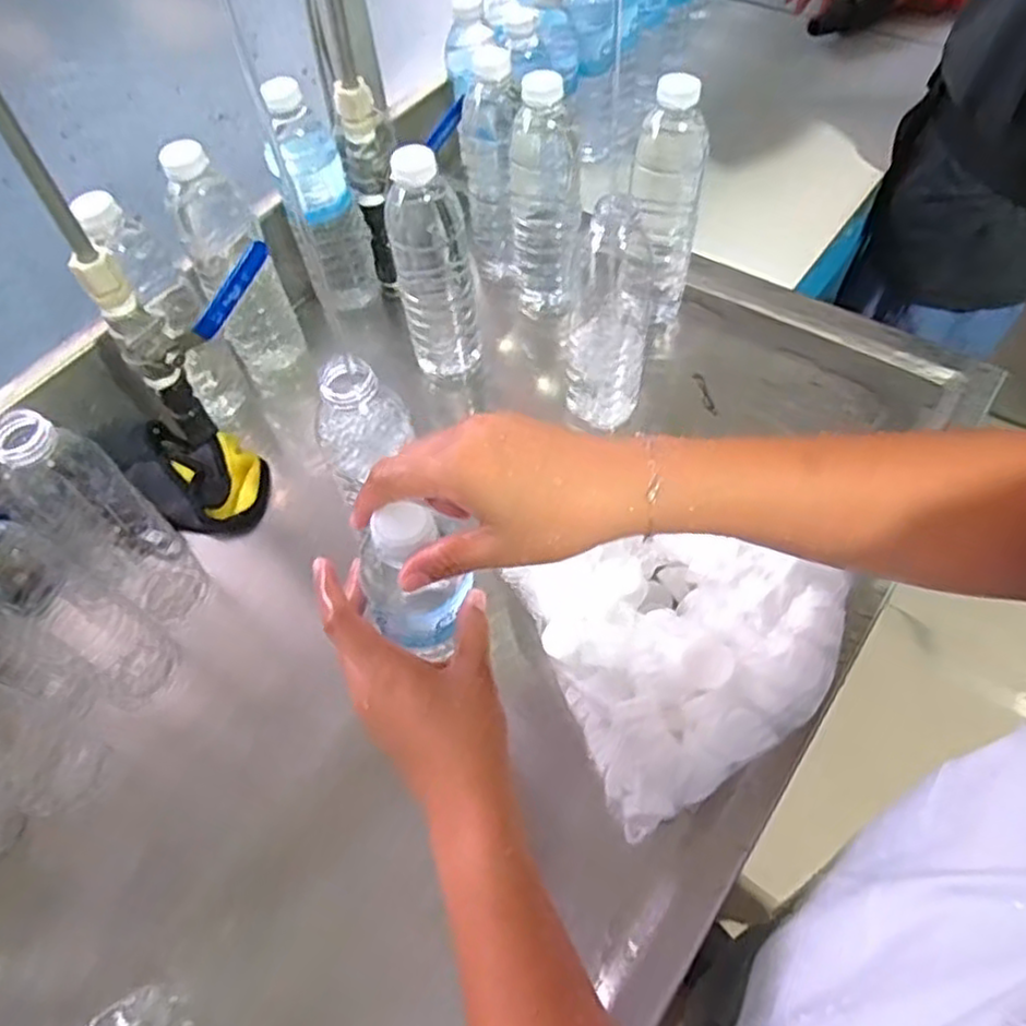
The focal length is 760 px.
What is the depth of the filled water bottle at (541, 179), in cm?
65.8
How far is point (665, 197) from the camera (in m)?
0.617
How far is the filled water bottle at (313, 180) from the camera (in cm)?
68.5
